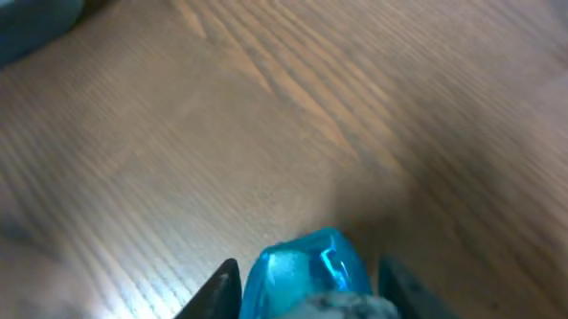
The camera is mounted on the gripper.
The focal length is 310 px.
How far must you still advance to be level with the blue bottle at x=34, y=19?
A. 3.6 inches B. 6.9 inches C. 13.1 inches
B
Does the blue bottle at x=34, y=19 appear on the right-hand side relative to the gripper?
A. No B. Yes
A
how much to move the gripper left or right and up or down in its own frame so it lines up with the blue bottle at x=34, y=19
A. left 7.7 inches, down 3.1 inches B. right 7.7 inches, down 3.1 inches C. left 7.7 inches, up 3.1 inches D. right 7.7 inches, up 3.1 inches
C
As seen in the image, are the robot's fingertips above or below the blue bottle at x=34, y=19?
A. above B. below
B
